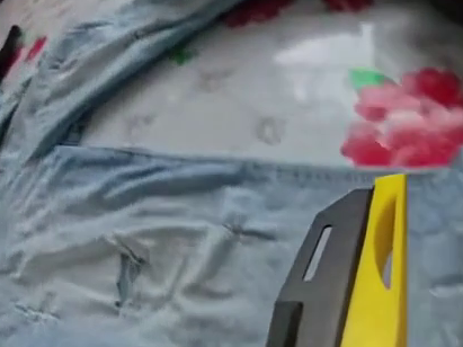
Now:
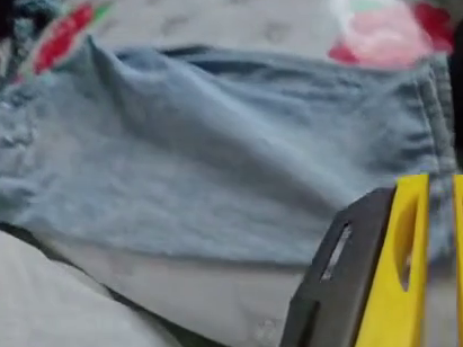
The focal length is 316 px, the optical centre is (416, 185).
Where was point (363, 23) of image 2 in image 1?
[370, 104]
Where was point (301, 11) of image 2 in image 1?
[292, 96]
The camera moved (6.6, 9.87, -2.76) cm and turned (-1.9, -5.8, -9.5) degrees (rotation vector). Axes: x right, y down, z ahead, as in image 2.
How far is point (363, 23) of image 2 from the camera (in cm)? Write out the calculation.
Match in image 1: (370, 104)
Lens distortion: too large to triangulate
Estimated depth ~ 36.4 cm
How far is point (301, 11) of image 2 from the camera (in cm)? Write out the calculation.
Match in image 1: (292, 96)
Lens distortion: too large to triangulate
Estimated depth ~ 36.4 cm
